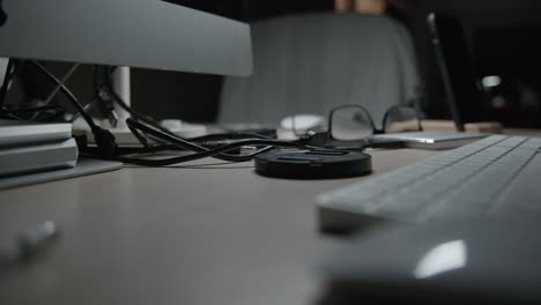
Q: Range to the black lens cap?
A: 0.592 m
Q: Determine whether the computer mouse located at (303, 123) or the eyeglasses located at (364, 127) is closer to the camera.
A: The eyeglasses
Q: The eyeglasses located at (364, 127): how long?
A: 0.140 m
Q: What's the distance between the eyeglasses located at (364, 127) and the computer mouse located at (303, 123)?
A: 0.165 m
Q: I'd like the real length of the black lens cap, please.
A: 0.095 m
